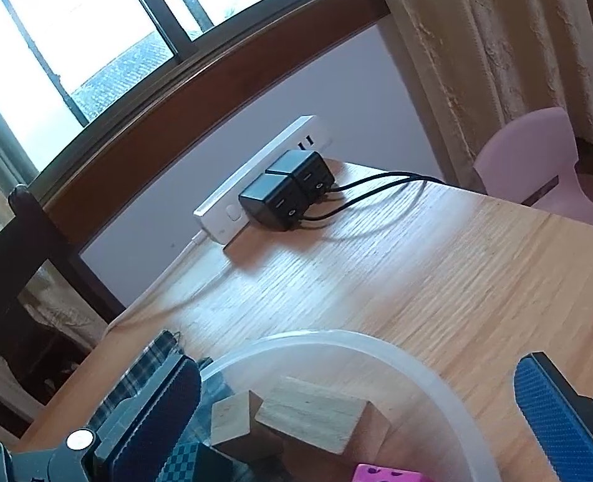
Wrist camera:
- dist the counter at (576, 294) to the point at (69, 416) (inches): 20
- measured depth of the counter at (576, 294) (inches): 6
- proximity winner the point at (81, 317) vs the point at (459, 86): point at (81, 317)
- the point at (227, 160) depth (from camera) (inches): 31
